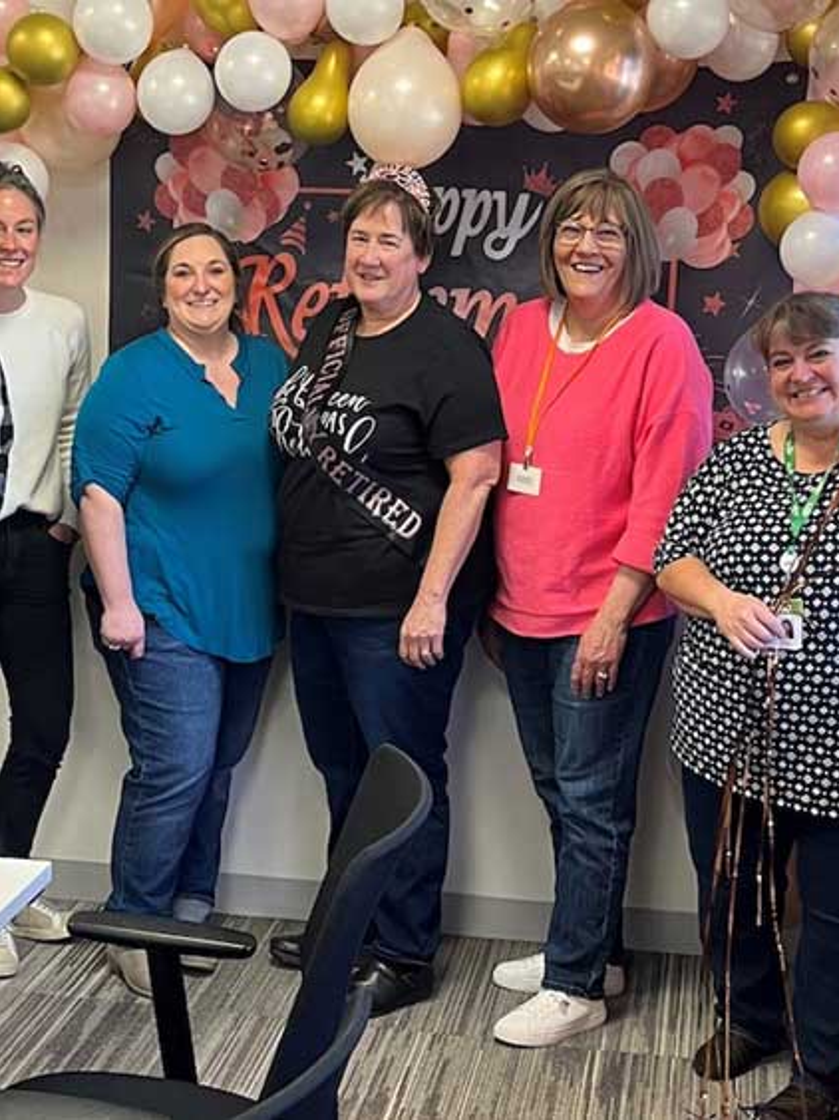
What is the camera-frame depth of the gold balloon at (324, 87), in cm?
304.9
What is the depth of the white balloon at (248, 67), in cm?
301.6
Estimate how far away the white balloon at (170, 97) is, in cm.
306.2
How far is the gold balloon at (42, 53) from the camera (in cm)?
306.4
